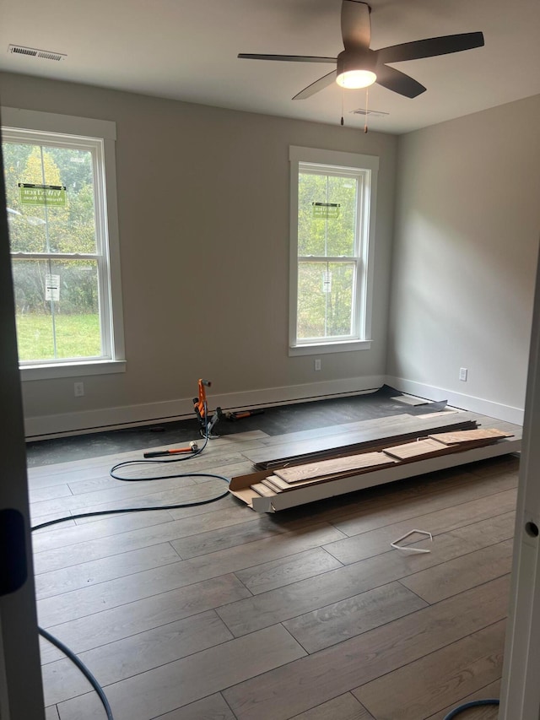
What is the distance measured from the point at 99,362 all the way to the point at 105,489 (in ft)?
4.92

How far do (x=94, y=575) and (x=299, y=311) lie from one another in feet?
11.9

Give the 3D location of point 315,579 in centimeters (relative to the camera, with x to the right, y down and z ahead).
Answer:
(21, 100, 231)

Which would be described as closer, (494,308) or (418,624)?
(418,624)

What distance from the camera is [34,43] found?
3293mm

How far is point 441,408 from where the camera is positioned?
5090 mm

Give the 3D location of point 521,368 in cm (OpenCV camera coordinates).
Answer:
(226, 8, 458)

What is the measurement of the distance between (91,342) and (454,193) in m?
3.76

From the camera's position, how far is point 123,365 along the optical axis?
14.9ft

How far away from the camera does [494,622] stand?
2033 millimetres

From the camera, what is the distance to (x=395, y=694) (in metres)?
1.69

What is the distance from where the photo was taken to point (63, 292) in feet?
14.0

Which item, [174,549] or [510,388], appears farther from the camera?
[510,388]

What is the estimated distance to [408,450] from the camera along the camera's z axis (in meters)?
3.49

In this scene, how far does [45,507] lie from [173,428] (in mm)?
1642

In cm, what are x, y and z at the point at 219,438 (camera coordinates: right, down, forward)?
(-42, 65, 422)

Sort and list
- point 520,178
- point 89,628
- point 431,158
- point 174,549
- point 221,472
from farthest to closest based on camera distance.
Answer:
point 431,158 → point 520,178 → point 221,472 → point 174,549 → point 89,628

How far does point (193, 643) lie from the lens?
1.91 m

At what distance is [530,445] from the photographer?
848 millimetres

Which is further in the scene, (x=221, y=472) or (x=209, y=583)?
(x=221, y=472)

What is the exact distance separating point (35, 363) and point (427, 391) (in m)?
3.93

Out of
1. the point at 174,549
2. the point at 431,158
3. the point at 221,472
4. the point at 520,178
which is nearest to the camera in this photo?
the point at 174,549

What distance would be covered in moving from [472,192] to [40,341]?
417cm
